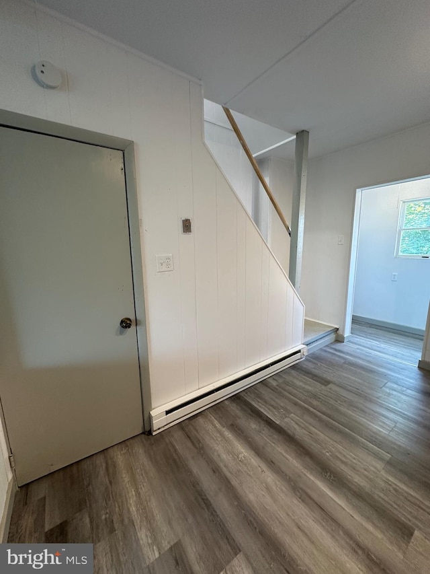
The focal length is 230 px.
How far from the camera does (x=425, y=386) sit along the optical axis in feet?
7.52

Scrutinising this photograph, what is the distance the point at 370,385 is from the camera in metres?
2.32

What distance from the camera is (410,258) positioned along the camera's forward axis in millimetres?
3607

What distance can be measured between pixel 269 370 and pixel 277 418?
2.07ft

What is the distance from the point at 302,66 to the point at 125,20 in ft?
3.66

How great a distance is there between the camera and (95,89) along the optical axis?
128 centimetres

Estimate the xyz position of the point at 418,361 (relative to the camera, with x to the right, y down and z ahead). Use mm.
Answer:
(2387, 865, 2701)

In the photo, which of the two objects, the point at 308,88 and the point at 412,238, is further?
the point at 412,238

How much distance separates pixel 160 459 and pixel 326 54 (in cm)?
281

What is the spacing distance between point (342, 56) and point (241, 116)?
1122mm

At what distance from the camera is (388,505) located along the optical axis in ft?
4.10

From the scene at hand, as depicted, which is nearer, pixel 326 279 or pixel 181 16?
pixel 181 16

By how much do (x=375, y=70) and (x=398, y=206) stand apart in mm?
2791

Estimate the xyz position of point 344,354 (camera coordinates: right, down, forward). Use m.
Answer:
(1.66, 0.87, 2.96)

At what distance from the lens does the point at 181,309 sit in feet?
5.79

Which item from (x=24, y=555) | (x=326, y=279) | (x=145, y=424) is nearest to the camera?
(x=24, y=555)

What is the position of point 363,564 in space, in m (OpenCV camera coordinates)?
(0.65, 1.22, 1.01)

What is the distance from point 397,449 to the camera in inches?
62.6

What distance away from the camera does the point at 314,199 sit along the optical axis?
3469mm

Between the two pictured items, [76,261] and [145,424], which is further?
[145,424]

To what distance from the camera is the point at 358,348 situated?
313cm

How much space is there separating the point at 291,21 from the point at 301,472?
257 cm

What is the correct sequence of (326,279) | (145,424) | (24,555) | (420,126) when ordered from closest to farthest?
(24,555), (145,424), (420,126), (326,279)
